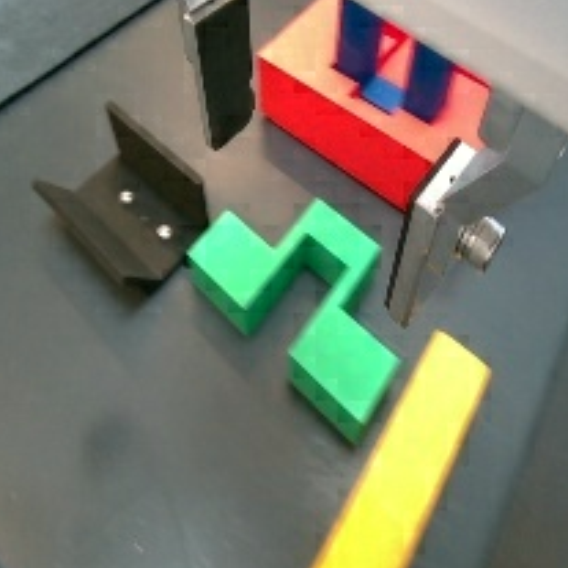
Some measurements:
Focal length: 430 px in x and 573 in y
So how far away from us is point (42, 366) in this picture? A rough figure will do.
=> Roughly 32 centimeters from the viewpoint.
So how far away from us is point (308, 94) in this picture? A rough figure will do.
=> Roughly 39 centimeters from the viewpoint.
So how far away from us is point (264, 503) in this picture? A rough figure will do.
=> Roughly 28 centimeters from the viewpoint.
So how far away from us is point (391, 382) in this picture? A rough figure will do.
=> Roughly 31 centimeters from the viewpoint.
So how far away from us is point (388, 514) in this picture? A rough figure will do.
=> Roughly 24 centimeters from the viewpoint.
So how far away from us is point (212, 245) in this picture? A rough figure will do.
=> Roughly 33 centimeters from the viewpoint.
